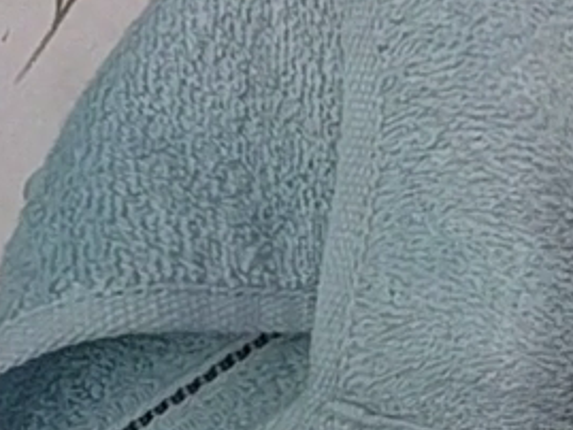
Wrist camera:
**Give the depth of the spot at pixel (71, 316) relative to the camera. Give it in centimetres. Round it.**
10 centimetres

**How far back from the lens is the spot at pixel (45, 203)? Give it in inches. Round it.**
4 inches

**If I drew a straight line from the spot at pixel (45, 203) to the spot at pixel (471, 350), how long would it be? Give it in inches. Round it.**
3 inches

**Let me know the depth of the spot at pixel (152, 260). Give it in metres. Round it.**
0.10 metres

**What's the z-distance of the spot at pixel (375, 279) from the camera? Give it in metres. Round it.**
0.12 metres

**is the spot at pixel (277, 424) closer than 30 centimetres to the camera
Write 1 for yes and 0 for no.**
1

